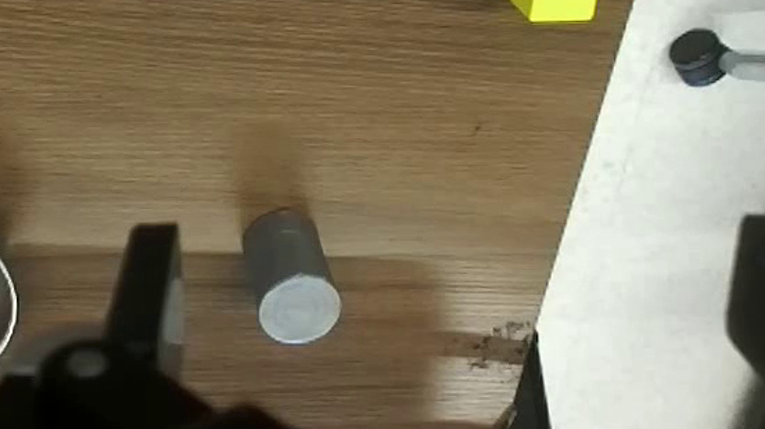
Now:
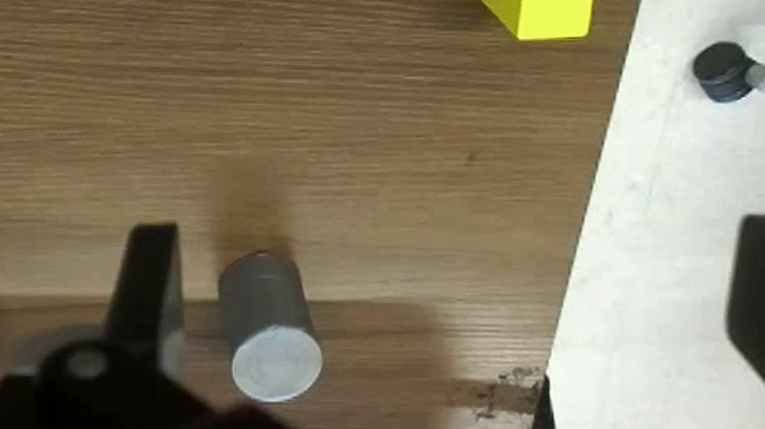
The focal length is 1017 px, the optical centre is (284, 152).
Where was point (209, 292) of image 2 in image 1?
[234, 246]
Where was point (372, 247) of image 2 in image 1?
[383, 208]
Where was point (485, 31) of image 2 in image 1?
[497, 12]
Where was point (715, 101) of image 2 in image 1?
[689, 85]
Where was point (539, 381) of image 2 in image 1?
[529, 335]
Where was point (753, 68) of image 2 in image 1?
[726, 54]
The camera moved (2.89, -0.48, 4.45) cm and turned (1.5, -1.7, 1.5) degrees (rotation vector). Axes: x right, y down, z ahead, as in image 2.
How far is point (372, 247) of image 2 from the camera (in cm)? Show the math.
Match in image 1: (383, 208)
Lens distortion: small
Corrected for the turn = (383, 208) rotated by (-1.5, 1.7, -1.5) degrees = (416, 232)
Disparity in x = 416 - 372 = 44 px
Pixels from centre = 416 - 284 = 132 px
Depth = (focal length · move right - pixels from centre · move ahead) / disparity = (1017 · 2.89 - 132 · 4.45) / 44 = (2939.13 - 587.4) / 44 = 2351.73 / 44 = 53.4 cm
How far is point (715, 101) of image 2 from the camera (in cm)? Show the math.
Match in image 1: (689, 85)
Lens distortion: small
Corrected for the turn = (689, 85) rotated by (-1.5, 1.7, -1.5) degrees = (722, 100)
Disparity in x = 722 - 715 = 7 px, too small to triangulate
Depth by eye ≈ 133.0 cm
